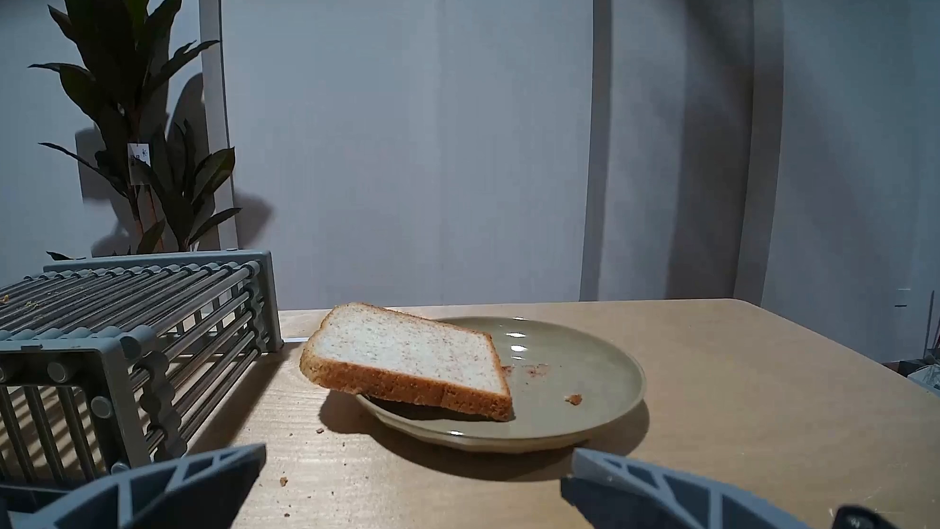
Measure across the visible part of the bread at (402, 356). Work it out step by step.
Physical size ≈ 12.9 cm
Opposite edges: (309, 338), (503, 376)
Size in the image = sqrt((503 - 309)^2 + (376 - 338)^2) = 198 px
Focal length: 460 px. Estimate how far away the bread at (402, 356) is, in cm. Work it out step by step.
Depth = focal length * physical size / size in the image = 460 * 12.9 / 198 = 30.0 cm
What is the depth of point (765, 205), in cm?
167.4
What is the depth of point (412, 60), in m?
1.600
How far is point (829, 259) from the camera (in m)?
1.694
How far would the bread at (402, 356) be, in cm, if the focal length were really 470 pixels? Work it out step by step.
Depth = focal length * physical size / size in the image = 470 * 12.9 / 198 = 30.6 cm
